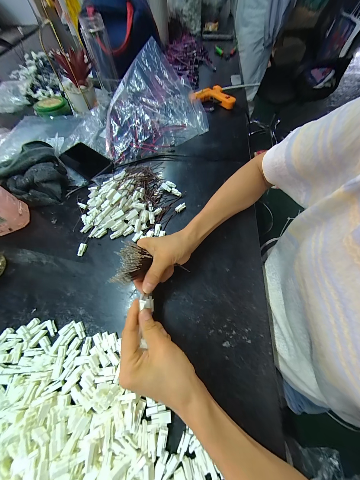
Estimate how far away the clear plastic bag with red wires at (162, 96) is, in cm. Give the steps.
Edges: (150, 38), (200, 135)
Actual size ≈ 26.7 cm
Size in the image = √((200 − 150)² + (135 − 38)²) = 109 px
Focal length ≈ 170 px
Depth = focal length × actual size ÷ size in the image = 170 × 26.7 ÷ 109 = 41.6 cm
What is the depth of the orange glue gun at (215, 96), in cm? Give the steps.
Edges: (190, 94), (234, 104)
Actual size ≈ 14.5 cm
Size in the image = √((234 − 190)² + (104 − 94)²) = 45 px
Depth = focal length × actual size ÷ size in the image = 170 × 14.5 ÷ 45 = 54.8 cm
